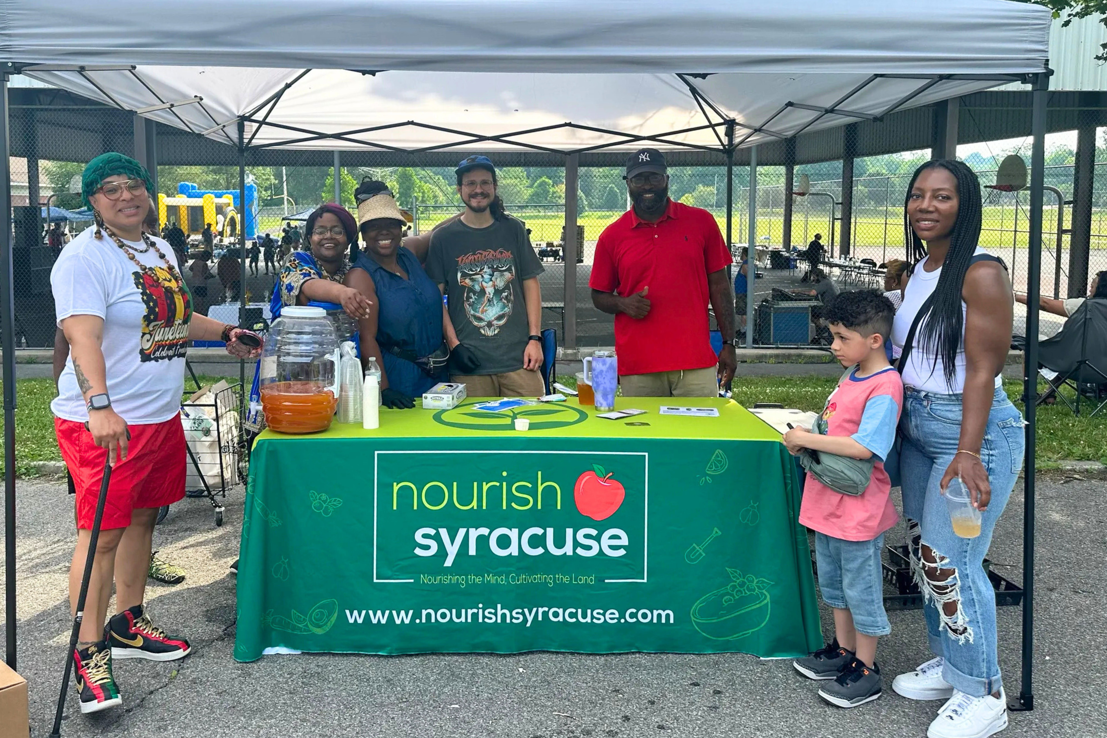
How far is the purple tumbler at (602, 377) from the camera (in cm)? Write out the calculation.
Edges: (599, 351), (602, 410)
Physical size ≈ 25.2 cm
Size in pixels = √((602 - 599)² + (410 - 351)²) = 59 px
Focal length ≈ 950 px
Depth = focal length · physical size / size in pixels = 950 · 25.2 / 59 = 405.8 cm
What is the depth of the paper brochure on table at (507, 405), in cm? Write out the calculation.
Edges: (475, 410), (527, 400)
Physical size ≈ 22.9 cm
Size in pixels = √((527 - 475)² + (410 - 400)²) = 53 px
Depth = focal length · physical size / size in pixels = 950 · 22.9 / 53 = 410.5 cm
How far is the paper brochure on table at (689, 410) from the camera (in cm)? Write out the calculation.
Edges: (659, 410), (718, 412)
Physical size ≈ 25.4 cm
Size in pixels = √((718 - 659)² + (412 - 410)²) = 59 px
Depth = focal length · physical size / size in pixels = 950 · 25.4 / 59 = 409.0 cm
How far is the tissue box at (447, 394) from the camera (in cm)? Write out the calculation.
Edges: (422, 396), (466, 396)
Physical size ≈ 18.8 cm
Size in pixels = 466 - 422 = 44 px
Depth = focal length · physical size / size in pixels = 950 · 18.8 / 44 = 405.9 cm
